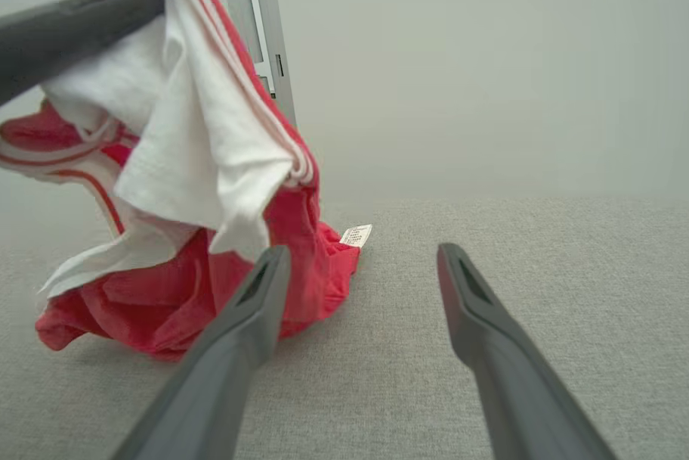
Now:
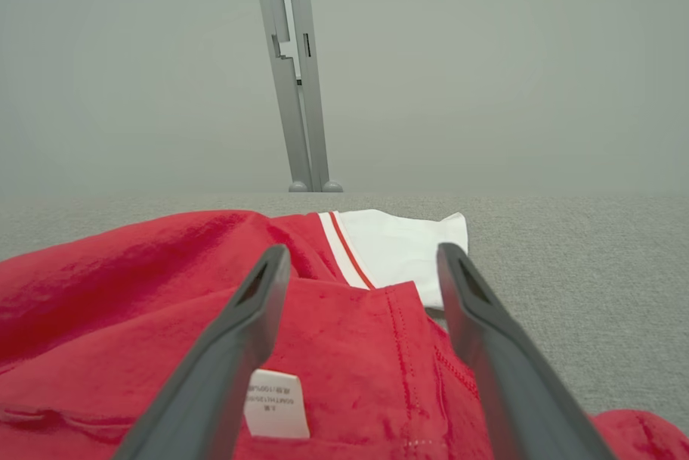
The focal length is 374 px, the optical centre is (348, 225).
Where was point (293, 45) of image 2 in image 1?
[266, 65]
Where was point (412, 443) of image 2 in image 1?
moved
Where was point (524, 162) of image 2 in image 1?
[489, 167]
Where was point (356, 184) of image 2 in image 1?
[333, 194]
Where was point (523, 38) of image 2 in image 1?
[479, 53]
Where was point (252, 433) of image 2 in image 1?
hidden
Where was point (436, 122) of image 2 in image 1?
[405, 133]
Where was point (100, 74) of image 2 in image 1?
hidden
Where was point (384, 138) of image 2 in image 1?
[357, 149]
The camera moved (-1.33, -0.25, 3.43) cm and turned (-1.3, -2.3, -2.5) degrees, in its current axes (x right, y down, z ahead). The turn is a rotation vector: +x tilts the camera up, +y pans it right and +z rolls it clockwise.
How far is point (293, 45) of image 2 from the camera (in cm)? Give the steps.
In image 1: (266, 65)
Lens distortion: small
With the camera's turn undone = (266, 65) rotated by (1.3, 2.3, 2.5) degrees = (288, 53)
Shift in y = 53 - 45 = 8 px, too small to triangulate
Depth ~ 62.5 cm
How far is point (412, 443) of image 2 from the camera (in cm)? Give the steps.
In image 1: it moved, so can't triangulate
Depth ~ 14.3 cm
